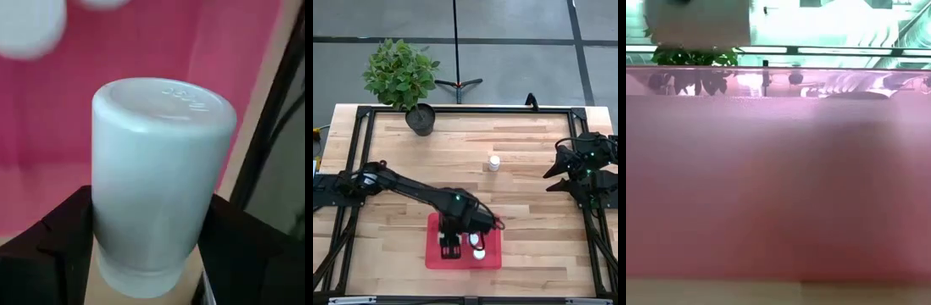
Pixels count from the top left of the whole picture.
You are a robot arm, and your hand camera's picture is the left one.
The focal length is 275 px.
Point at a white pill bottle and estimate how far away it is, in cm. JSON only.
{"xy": [158, 161], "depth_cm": 7.0}
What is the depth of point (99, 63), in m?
0.21
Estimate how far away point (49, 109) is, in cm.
21.4
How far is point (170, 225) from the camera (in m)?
0.08
